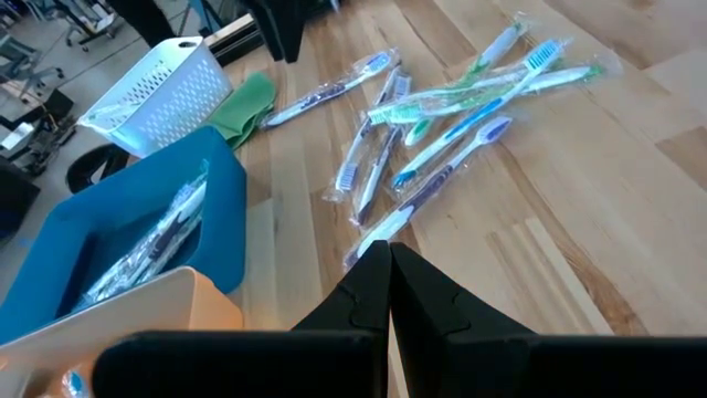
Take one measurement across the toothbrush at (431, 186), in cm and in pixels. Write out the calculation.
Physical span: about 18.6 cm
Opposite edges: (346, 266), (506, 117)
Span in the image = sqrt((506 - 346)^2 + (266 - 117)^2) = 219 px
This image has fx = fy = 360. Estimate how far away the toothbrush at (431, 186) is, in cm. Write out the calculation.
Depth = focal length * physical span / span in the image = 360 * 18.6 / 219 = 30.6 cm
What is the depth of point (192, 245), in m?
0.394
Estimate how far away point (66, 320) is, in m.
0.304
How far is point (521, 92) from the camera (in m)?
0.322
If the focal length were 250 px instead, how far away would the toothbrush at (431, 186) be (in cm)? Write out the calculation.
Depth = focal length * physical span / span in the image = 250 * 18.6 / 219 = 21.2 cm
